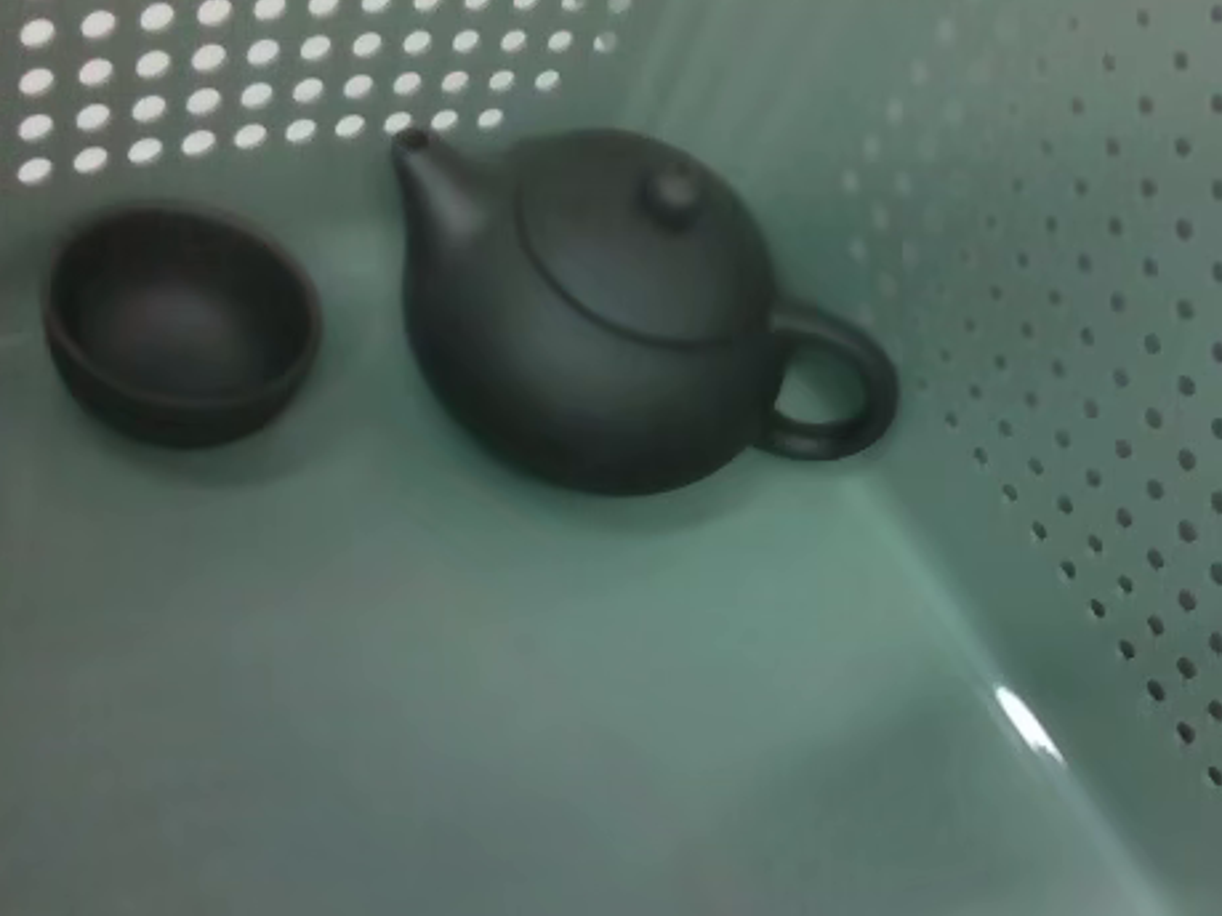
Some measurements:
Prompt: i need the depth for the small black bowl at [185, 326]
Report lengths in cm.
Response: around 30.8 centimeters

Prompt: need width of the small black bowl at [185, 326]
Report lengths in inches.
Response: around 1.9 inches

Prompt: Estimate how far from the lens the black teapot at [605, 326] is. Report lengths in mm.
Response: around 302 millimeters

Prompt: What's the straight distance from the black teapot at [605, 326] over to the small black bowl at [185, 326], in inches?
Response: around 3.2 inches

